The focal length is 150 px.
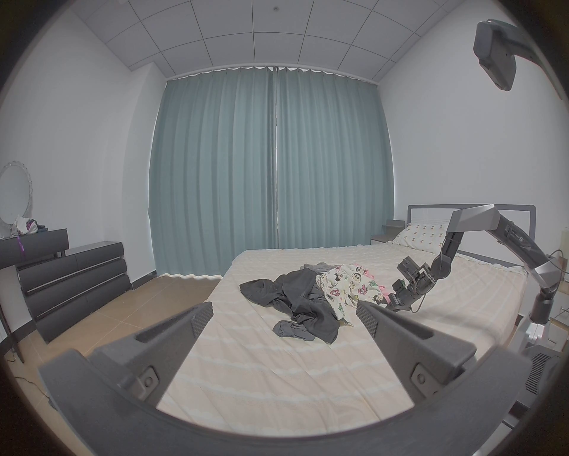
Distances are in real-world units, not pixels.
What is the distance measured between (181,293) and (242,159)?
161.0 cm

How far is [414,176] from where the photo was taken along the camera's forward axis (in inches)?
57.16

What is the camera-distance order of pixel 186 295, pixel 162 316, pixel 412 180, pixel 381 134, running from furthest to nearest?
1. pixel 381 134
2. pixel 412 180
3. pixel 186 295
4. pixel 162 316

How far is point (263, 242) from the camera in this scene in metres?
1.751

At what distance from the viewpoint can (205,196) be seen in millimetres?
1662

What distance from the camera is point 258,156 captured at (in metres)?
1.657

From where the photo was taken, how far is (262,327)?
0.435 meters

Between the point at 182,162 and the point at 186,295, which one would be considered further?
the point at 182,162

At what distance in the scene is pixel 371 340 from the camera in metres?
0.336

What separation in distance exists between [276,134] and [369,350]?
6.509 ft

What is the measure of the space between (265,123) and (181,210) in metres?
1.472

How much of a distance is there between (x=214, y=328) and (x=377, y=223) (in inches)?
85.94

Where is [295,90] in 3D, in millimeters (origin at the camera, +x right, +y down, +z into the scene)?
(167, -1813, 1608)

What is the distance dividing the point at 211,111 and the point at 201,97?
0.316 metres

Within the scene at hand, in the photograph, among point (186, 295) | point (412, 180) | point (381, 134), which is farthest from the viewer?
point (381, 134)

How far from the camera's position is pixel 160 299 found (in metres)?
1.189

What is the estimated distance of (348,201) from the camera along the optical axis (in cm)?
180.1

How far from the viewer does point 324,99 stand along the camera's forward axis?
65.02 inches

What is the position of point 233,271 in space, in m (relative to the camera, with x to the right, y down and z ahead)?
(-0.314, 0.276, 0.921)

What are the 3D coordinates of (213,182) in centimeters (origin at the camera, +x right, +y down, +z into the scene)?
(-81.5, -52.4, 165.3)

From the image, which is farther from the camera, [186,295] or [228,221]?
[228,221]

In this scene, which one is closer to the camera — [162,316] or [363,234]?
[162,316]

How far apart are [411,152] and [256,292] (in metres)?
2.229
